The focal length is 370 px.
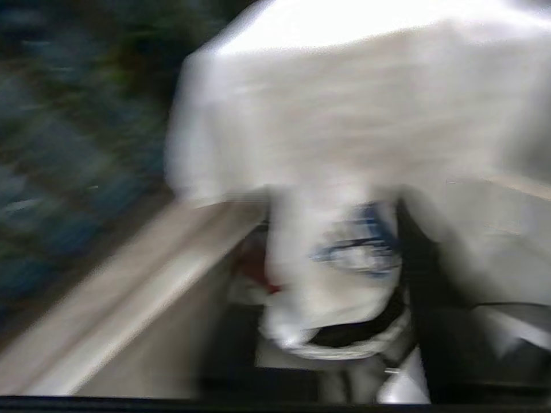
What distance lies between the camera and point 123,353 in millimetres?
1100

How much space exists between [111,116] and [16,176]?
0.205 m

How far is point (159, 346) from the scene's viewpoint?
112.1 cm

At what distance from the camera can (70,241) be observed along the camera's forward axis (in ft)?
2.957

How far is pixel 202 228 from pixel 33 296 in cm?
41.4

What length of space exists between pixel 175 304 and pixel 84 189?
446 millimetres

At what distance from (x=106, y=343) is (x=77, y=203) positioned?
42.7cm

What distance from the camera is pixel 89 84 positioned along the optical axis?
2.322 feet

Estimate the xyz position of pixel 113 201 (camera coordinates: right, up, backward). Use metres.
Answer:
(-0.380, 0.013, -0.910)

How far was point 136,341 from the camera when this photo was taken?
110.5 cm

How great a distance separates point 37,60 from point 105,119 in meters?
0.158

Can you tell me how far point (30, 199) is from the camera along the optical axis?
2.551 feet

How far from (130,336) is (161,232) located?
355 mm

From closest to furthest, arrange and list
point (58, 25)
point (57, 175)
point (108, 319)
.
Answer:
point (58, 25), point (57, 175), point (108, 319)

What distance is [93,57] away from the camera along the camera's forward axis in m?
0.680

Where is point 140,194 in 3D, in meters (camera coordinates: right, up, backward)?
(-0.324, 0.028, -0.931)

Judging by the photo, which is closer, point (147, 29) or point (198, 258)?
point (147, 29)

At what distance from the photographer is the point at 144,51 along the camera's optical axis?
73.2cm

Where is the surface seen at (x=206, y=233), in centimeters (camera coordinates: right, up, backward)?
(-18.2, -7.1, -101.7)

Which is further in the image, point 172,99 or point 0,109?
point 172,99

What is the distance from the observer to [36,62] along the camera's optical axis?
2.067 feet

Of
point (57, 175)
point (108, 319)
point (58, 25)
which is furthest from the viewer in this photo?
point (108, 319)

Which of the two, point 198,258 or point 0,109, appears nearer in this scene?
point 0,109
